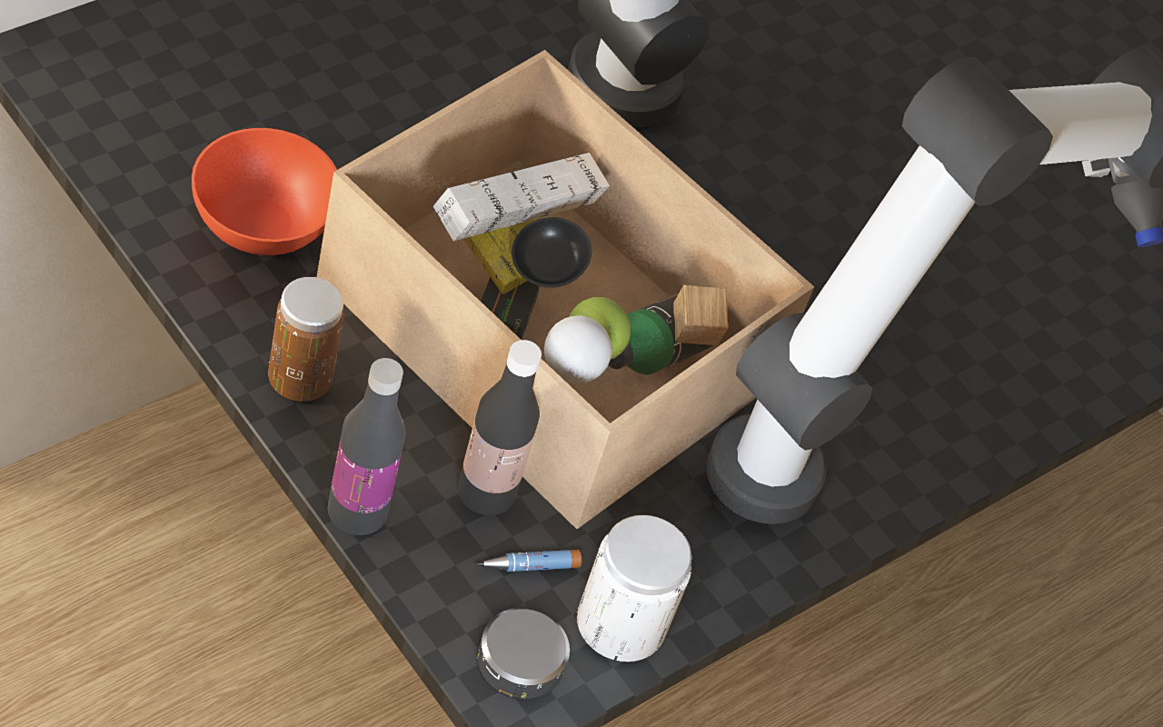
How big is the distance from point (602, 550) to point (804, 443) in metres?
0.236

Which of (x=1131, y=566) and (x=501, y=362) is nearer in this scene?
(x=501, y=362)

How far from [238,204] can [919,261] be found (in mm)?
772

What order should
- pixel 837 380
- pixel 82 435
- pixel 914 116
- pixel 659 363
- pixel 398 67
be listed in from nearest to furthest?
1. pixel 914 116
2. pixel 837 380
3. pixel 659 363
4. pixel 398 67
5. pixel 82 435

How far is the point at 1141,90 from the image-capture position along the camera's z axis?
2.306 m

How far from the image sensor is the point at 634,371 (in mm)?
2560

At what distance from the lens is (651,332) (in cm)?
252.1

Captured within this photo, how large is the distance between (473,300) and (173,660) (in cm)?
107.2

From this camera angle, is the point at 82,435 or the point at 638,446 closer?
the point at 638,446

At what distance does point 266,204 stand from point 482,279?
0.247 meters

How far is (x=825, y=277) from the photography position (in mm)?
2738

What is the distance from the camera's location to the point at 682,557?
7.578 ft

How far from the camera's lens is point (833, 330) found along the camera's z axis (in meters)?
2.343

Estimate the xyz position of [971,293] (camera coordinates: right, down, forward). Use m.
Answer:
(0.439, -0.078, 2.765)

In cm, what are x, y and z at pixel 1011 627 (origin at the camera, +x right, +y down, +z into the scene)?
(62.3, 38.2, 355.7)

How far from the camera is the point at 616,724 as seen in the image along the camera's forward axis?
333.7cm

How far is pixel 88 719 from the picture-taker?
3.194 meters

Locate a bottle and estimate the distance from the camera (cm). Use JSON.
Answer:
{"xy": [501, 435], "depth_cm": 235.4}

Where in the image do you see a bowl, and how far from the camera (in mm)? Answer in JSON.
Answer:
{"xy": [551, 252], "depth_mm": 2562}
